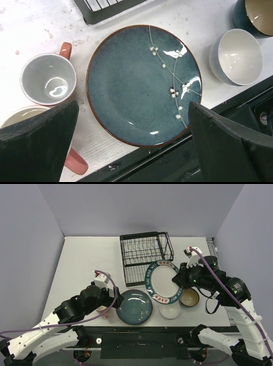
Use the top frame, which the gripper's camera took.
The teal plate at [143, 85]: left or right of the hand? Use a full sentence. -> Relative to my fingers, the teal plate at [143, 85] is on my right.
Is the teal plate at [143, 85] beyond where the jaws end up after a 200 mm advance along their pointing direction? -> Nope
